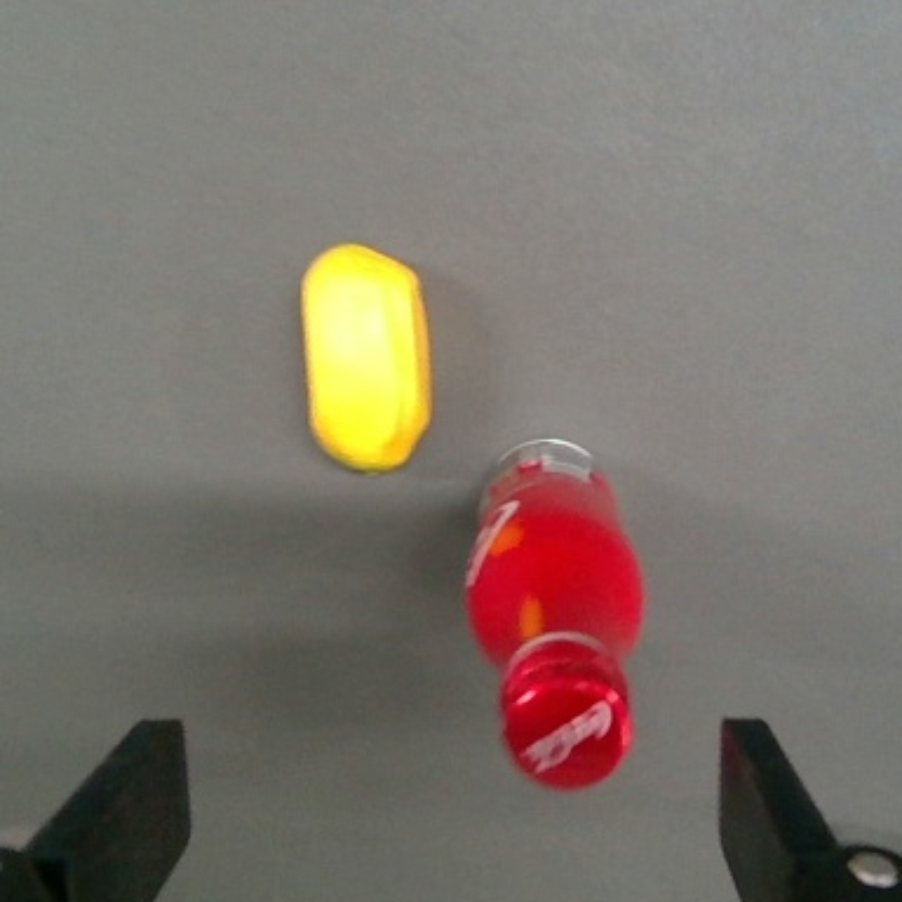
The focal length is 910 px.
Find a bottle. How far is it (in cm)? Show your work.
Position in the image: (553, 567)
Opposite edges: (470, 614), (642, 614)
Apparent span = 642 - 470 = 172 px
Actual span: about 4.3 cm
Distance = focal length * actual span / apparent span = 910 * 4.3 / 172 = 22.8 cm
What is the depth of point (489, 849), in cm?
39.0
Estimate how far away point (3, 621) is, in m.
0.37
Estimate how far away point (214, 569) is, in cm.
36.8
